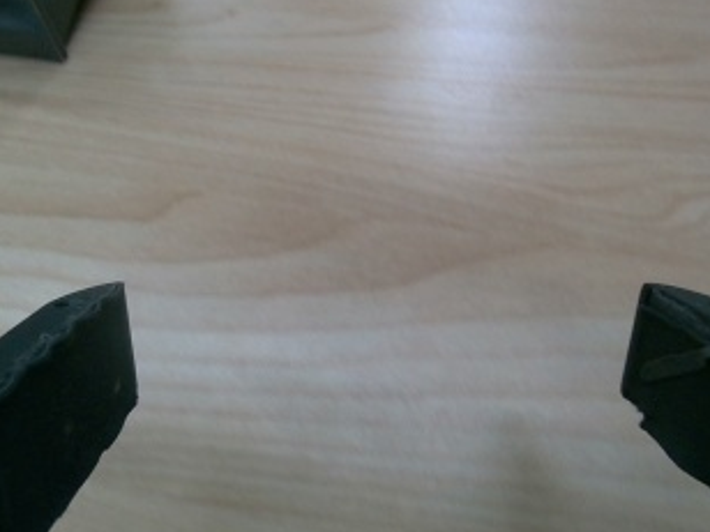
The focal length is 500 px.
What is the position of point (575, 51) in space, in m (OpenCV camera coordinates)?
(0.084, -0.082, 0.194)

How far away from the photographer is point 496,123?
6.90 inches

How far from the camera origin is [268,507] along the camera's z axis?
114 millimetres

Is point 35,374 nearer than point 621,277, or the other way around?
point 35,374

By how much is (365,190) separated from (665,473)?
0.355 feet

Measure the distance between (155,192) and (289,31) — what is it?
0.298ft

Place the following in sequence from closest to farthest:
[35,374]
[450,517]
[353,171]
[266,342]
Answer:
[35,374] < [450,517] < [266,342] < [353,171]

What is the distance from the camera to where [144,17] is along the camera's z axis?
20.7 centimetres

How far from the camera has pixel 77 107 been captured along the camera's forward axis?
17.9 cm

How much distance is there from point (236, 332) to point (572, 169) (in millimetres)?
118

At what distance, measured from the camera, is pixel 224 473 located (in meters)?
0.117

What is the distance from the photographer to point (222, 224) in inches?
6.03

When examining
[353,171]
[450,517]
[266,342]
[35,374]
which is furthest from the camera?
[353,171]

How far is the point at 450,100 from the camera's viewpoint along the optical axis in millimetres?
181

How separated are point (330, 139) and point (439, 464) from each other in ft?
0.353

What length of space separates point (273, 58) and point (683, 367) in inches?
6.75

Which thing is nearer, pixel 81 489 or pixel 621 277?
pixel 81 489

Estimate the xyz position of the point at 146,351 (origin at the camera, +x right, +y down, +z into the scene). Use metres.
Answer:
(-0.056, 0.023, 0.132)

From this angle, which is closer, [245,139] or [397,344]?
[397,344]

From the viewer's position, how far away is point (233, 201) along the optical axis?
158mm

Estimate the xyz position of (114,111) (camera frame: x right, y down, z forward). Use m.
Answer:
(-0.088, -0.056, 0.178)

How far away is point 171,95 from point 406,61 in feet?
0.292

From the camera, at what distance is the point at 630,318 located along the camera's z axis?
0.138 meters
